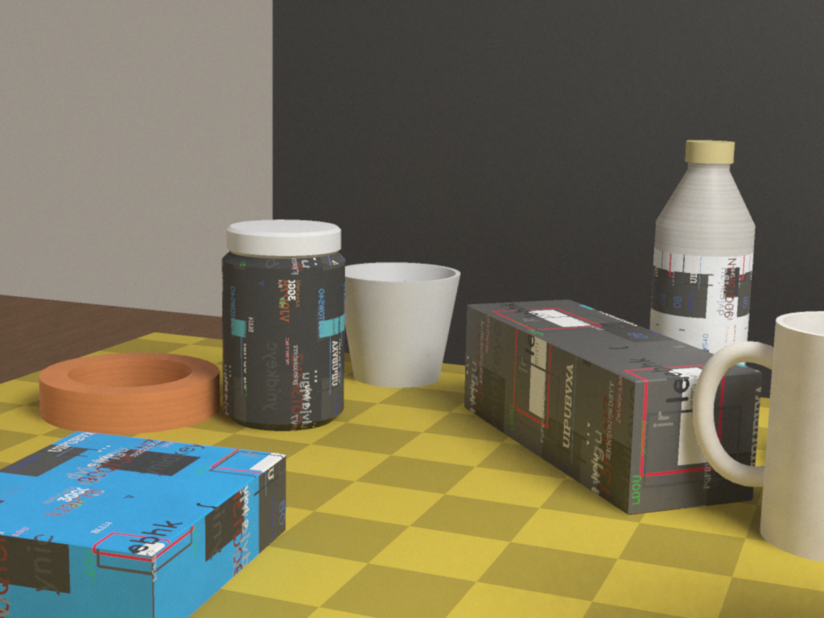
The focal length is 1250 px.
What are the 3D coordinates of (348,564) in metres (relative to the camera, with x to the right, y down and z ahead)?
(-0.028, 0.111, 0.546)

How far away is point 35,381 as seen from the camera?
849mm

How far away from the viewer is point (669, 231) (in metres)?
0.790

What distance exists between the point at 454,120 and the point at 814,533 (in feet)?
2.133

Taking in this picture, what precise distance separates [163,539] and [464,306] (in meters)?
0.711

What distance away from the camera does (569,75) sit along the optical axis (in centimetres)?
108.8

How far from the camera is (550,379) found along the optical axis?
2.249 ft

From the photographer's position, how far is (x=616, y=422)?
2.032ft

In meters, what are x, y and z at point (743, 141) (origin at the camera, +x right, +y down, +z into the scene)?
(0.277, -0.140, 1.044)

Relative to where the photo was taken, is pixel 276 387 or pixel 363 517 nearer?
pixel 363 517

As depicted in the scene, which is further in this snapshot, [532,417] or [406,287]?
[406,287]

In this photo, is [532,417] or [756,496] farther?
[532,417]

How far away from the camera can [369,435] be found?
2.425 feet

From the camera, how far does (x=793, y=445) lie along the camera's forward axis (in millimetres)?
561

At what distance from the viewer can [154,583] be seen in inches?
18.03

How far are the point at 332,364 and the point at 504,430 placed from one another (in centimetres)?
11.0

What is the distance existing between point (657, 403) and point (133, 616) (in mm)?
274
